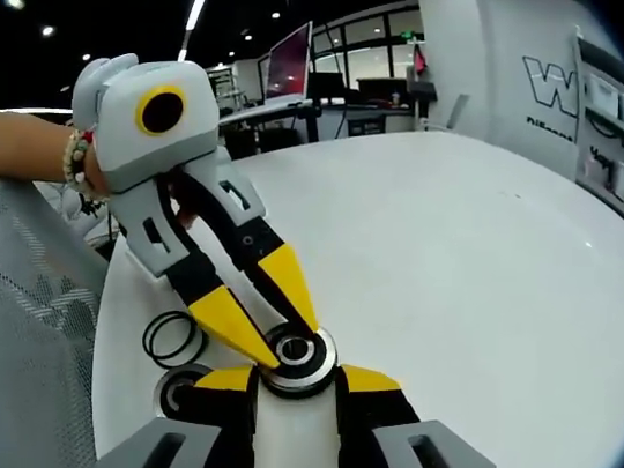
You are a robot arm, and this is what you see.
Report the depth value at the point at column 295, row 433. Answer in millimeters. Just the number. 90
Give me the range from the camera to the point at column 132, row 91. Answer in millimeters. Just the number. 67
Distance, the point at column 314, row 236 to the point at column 109, row 173? Answer in millimeters. Just the number. 180
between the point at column 455, row 190 and the point at column 463, row 247 which is further from camera point at column 455, row 190
The point at column 463, row 247 is how far from the point at column 480, row 106? Answer in millimeters. Just the number. 1739
How far away from the viewer does the point at column 109, row 173 sit? Answer in millimeters. Just the number. 79
How far does the point at column 480, row 106 lie from the point of view of this shot? Answer in millimeters. Just the number. 1247
